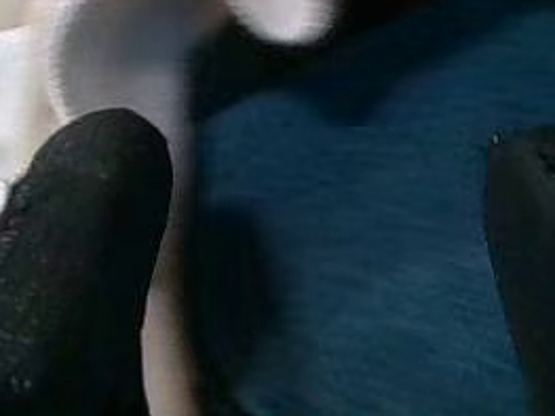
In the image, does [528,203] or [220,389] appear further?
[220,389]

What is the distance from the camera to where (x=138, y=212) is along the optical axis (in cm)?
8.4

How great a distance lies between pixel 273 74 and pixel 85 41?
0.099 feet

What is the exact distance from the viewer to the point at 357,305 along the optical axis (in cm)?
12.6

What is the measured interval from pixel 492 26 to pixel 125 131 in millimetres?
58

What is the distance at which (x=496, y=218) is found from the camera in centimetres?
9.8

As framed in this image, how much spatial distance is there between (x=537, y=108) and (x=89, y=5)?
0.204 feet

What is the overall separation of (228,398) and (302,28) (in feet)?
0.186

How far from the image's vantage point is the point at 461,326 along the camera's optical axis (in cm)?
11.8

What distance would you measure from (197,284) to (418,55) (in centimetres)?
4.8

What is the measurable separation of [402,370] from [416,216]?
0.021 metres

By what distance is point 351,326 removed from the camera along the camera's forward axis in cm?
12.6

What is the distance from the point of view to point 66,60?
0.116 meters

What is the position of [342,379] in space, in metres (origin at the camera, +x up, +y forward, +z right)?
(-0.024, 0.125, 0.009)

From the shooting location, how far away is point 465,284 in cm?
11.5

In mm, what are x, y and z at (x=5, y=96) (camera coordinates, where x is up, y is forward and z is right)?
(19, 147, -47)

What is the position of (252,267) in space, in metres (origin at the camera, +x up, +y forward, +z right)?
(-0.009, 0.133, -0.004)

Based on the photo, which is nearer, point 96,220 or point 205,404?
point 96,220

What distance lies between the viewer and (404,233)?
0.124 meters

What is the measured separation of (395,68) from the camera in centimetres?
12.6
